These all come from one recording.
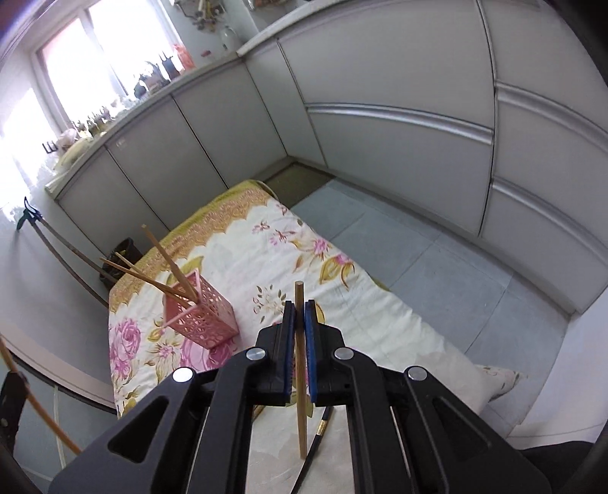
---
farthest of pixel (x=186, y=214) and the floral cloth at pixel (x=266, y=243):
pixel (x=186, y=214)
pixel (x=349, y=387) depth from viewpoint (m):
0.069
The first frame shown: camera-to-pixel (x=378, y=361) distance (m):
0.244
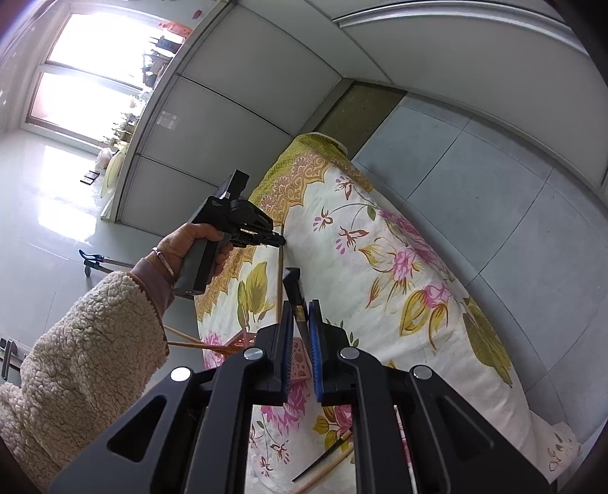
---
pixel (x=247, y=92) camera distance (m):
0.816
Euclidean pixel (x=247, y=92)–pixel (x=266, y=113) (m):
0.133
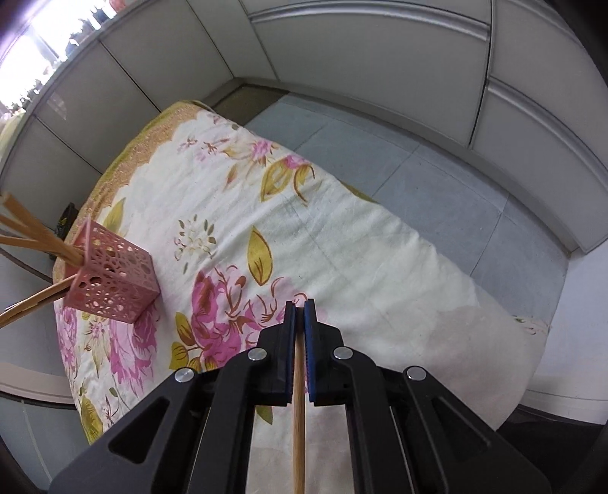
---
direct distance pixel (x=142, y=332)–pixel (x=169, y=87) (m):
1.068
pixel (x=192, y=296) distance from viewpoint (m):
0.205
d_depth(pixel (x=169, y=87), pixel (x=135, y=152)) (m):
0.347
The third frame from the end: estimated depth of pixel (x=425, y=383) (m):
0.060
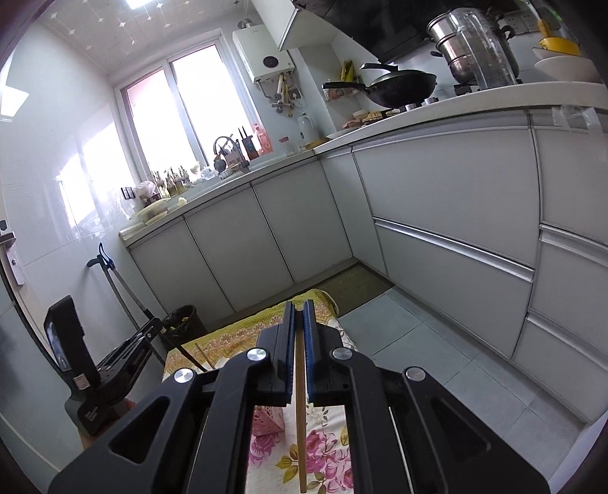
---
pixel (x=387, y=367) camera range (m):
0.730
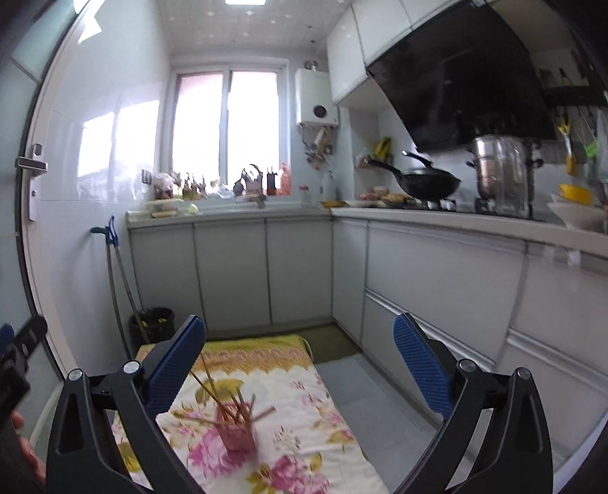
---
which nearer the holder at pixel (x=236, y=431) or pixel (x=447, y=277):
holder at pixel (x=236, y=431)
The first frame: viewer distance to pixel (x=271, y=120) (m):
1.130
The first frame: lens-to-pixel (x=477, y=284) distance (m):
0.524
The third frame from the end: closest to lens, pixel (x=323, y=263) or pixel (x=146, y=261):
pixel (x=323, y=263)
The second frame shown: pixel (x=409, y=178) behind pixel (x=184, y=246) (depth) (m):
0.320
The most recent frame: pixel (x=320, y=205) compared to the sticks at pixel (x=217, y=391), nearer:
sticks at pixel (x=217, y=391)
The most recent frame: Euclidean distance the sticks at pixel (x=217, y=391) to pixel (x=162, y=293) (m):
0.849
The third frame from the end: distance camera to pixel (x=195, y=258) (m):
0.221
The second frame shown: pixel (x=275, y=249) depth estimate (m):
0.454
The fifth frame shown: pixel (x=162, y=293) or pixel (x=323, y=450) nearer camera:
pixel (x=323, y=450)
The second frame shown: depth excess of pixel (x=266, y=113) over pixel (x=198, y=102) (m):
0.142
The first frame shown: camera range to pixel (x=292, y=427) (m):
0.224
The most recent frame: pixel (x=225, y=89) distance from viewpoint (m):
1.636
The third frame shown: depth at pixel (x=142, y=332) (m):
0.211
